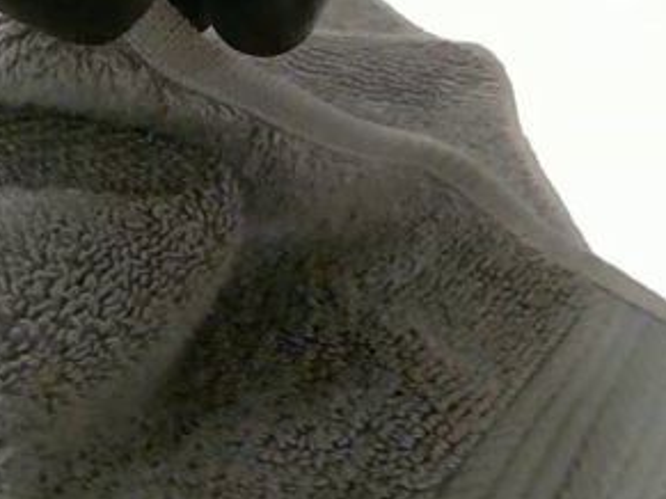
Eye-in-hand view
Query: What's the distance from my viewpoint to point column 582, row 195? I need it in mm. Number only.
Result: 342
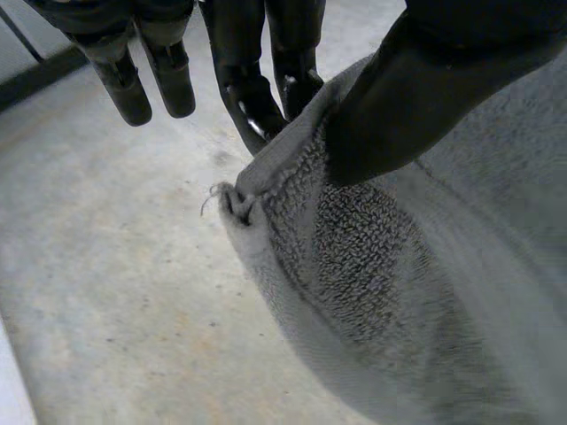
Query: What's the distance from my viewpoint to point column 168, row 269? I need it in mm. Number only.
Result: 667
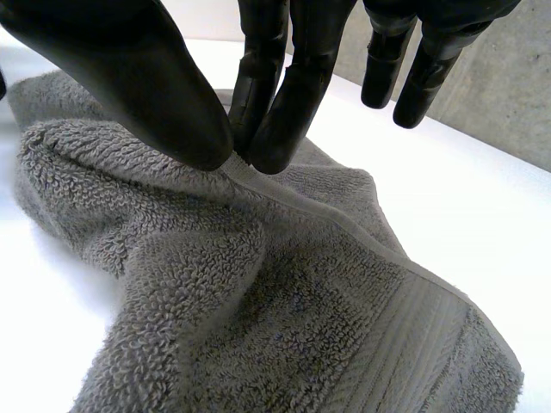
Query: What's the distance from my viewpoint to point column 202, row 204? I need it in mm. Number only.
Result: 147
